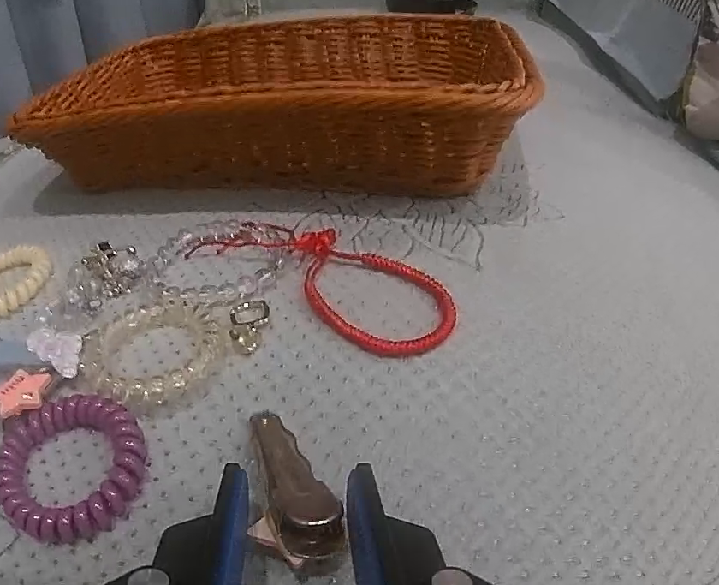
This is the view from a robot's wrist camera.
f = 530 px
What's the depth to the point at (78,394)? Roughly 153 mm.
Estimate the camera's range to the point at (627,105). Roughly 443 mm.
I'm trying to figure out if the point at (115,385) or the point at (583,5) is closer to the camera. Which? The point at (115,385).
